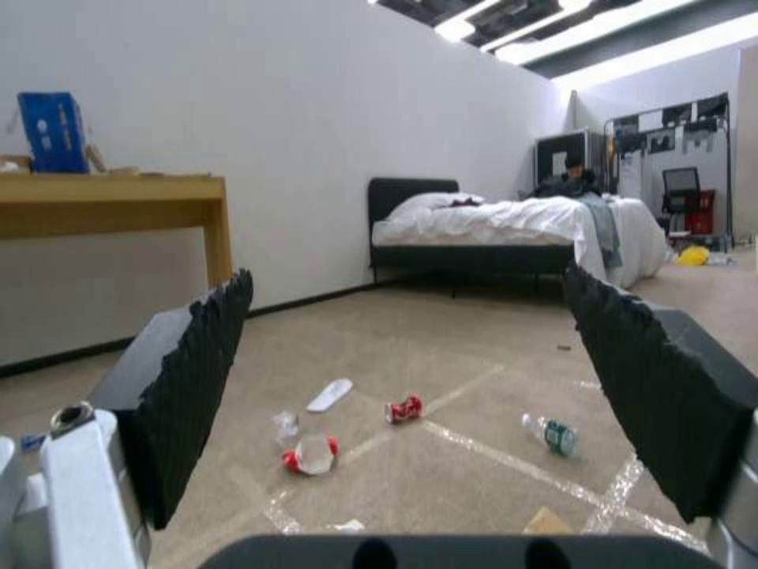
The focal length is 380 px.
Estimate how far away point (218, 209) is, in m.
2.391
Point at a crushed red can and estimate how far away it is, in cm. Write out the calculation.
Location: (409, 409)
Opposite edges: (385, 413), (422, 404)
Span in pixels = sqrt((422 - 385)**2 + (413 - 404)**2) = 38 px
True span ~ 13.0 cm
Depth = focal length * true span / span in pixels = 380 * 13.0 / 38 = 130.0 cm
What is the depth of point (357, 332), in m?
2.380
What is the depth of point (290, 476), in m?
1.047
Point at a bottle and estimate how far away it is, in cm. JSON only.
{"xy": [561, 439], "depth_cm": 102.2}
